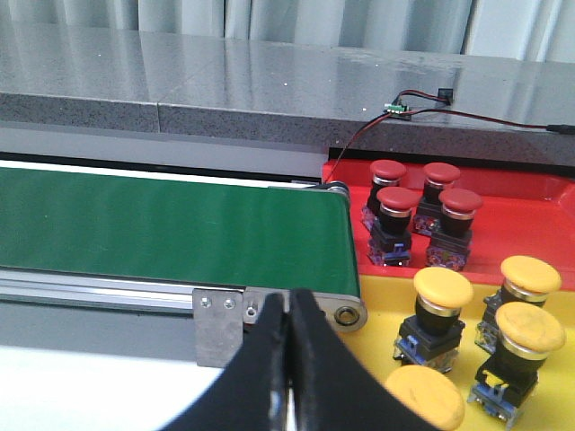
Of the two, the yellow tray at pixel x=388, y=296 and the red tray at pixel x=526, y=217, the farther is the red tray.
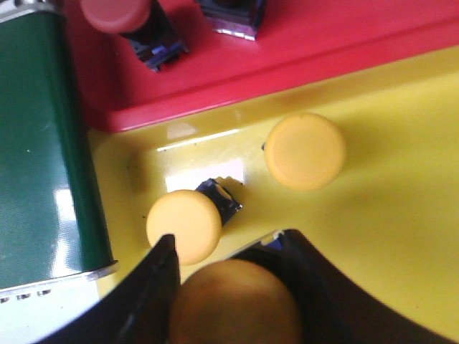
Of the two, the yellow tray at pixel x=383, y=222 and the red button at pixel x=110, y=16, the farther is the yellow tray.
